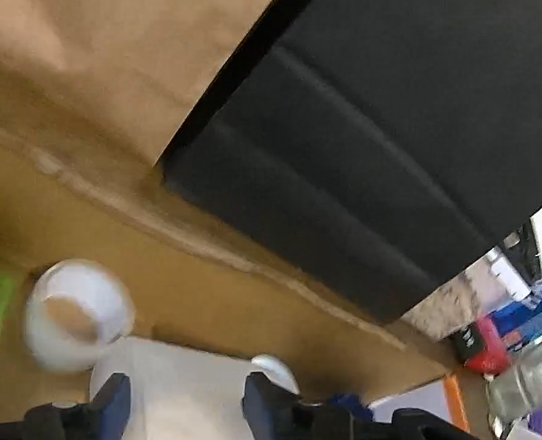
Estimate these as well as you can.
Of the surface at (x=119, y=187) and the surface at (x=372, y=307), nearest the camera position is the surface at (x=119, y=187).
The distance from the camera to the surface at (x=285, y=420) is 10.3 centimeters.
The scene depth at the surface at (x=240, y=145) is 30.1 centimeters.
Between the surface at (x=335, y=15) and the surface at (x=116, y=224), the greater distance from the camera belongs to the surface at (x=335, y=15).
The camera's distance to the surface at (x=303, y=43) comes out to 26.2 centimeters.
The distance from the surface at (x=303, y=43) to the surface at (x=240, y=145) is 8.1 centimeters.
